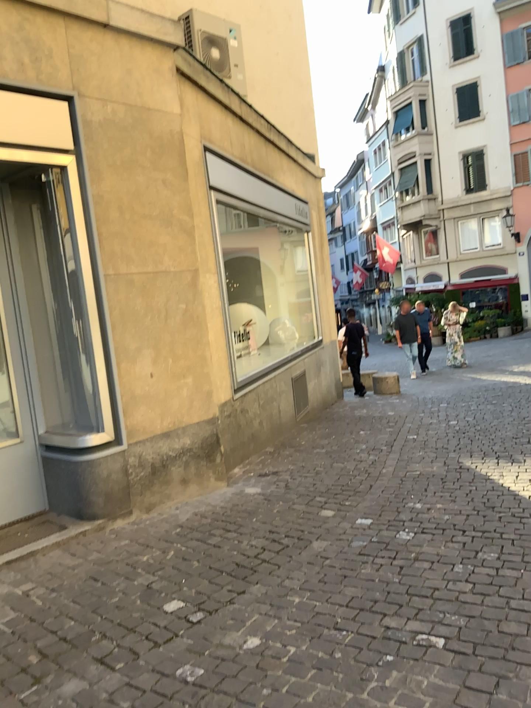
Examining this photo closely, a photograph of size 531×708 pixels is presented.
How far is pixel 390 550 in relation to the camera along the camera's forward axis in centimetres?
330

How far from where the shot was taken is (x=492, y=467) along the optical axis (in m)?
4.85

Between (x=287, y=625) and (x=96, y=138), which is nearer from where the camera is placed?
(x=287, y=625)

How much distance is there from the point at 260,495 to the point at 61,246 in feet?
7.72

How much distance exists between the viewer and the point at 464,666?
2.17m

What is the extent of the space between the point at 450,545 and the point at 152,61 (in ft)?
12.8

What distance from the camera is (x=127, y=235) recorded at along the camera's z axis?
13.7 feet

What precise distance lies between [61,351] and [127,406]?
690 mm

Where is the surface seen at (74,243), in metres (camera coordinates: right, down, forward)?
(-1.30, -0.71, 4.05)

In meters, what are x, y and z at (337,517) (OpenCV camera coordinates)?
(0.49, 1.14, 3.93)

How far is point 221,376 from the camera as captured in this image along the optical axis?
4.86 m

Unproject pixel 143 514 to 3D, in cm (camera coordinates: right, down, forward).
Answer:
(-85, 119, 418)

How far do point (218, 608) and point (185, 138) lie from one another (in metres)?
3.48

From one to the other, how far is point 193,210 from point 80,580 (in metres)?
2.82

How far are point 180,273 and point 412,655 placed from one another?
10.3 feet

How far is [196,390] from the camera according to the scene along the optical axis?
4.66 m

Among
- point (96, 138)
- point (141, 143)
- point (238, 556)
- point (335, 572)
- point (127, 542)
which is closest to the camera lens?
point (335, 572)

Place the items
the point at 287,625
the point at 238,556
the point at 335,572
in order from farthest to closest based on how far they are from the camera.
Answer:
the point at 238,556 > the point at 335,572 > the point at 287,625

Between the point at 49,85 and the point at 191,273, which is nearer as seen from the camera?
the point at 49,85

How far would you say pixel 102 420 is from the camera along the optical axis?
4.07m

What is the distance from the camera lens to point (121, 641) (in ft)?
8.29

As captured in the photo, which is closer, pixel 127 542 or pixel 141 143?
pixel 127 542

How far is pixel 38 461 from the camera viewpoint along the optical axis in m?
4.21
